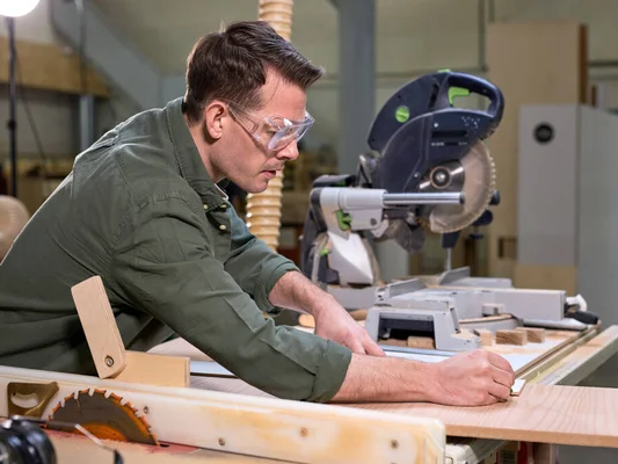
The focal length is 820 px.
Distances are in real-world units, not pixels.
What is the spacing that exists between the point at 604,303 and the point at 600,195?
78 centimetres

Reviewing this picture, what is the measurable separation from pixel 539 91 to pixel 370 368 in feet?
15.3

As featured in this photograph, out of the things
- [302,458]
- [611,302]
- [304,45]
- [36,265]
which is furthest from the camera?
[304,45]

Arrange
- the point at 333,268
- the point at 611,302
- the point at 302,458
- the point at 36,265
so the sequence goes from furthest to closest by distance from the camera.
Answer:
the point at 611,302, the point at 333,268, the point at 36,265, the point at 302,458

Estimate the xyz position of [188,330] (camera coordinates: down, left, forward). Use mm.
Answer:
(156, 192, 1307)

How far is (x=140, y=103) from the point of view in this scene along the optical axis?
32.6ft

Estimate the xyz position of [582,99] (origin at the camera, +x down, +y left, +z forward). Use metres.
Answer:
(-0.94, -1.93, 5.76)

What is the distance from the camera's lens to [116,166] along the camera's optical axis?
4.61ft

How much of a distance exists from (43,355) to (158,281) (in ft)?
1.12

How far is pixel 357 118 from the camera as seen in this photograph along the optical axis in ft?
20.4

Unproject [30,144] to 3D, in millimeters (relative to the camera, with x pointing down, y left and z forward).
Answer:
(-990, 3148, 9296)

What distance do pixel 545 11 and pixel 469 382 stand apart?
333 inches

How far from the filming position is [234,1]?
28.9 ft

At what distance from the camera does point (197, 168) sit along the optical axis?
4.83ft

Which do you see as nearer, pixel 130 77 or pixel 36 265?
pixel 36 265

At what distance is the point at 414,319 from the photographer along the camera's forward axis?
193 cm

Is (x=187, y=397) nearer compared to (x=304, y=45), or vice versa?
(x=187, y=397)

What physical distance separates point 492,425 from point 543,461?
18.2 inches

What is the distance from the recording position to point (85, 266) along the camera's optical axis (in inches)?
56.1

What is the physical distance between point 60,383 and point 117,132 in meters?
0.49

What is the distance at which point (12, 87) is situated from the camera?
4.49 m

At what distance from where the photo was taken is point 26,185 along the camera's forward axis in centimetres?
763
